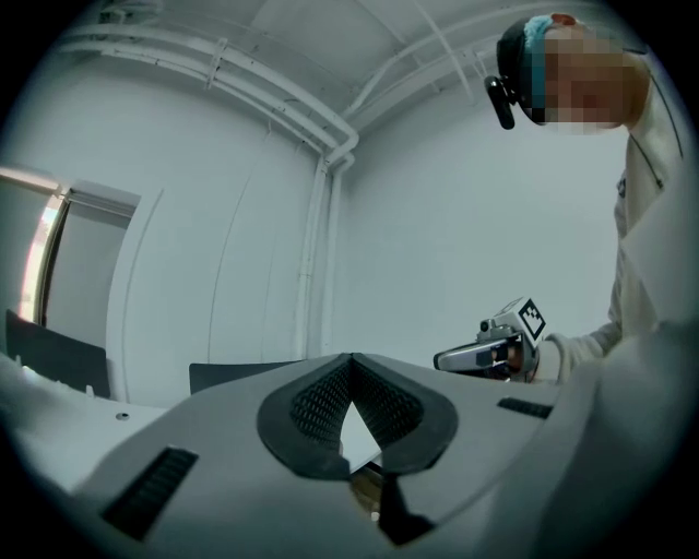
(1) Can you measure the point at 475,165 to the point at 468,250? Measure in centimetres. A rough figure will do. Just the number.
Solution: 69
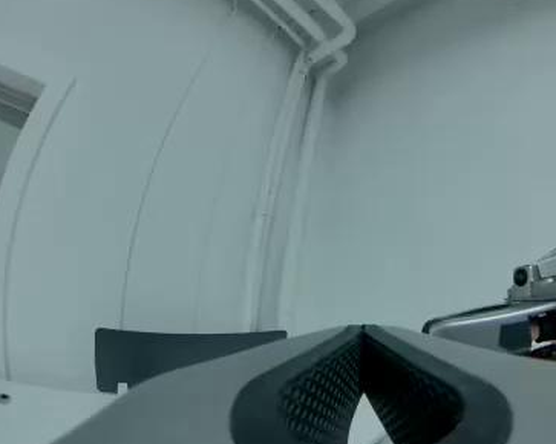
(2) Can you measure the point at 449,302 to the point at 464,49? Measure in centimetres. A rough figure will do. Just the number.
Solution: 155
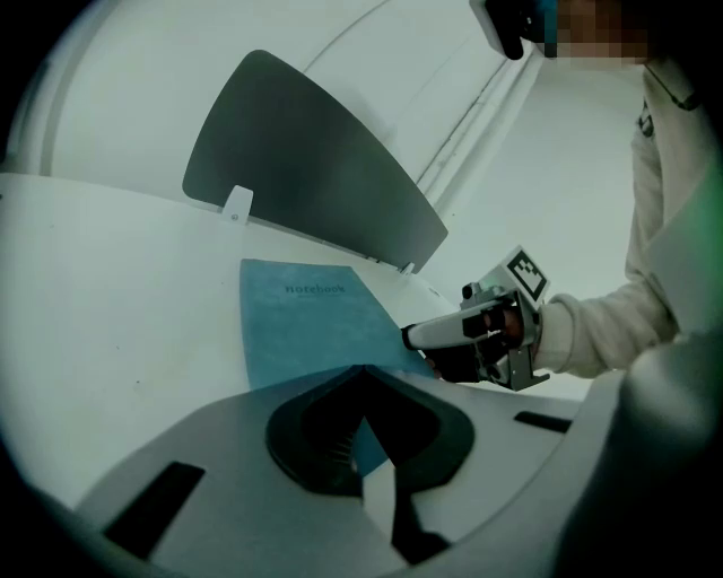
(3) Can you measure the point at 400,189 to the point at 235,378? Measure in centimetres. A rough figure will do. Just the number.
Solution: 47
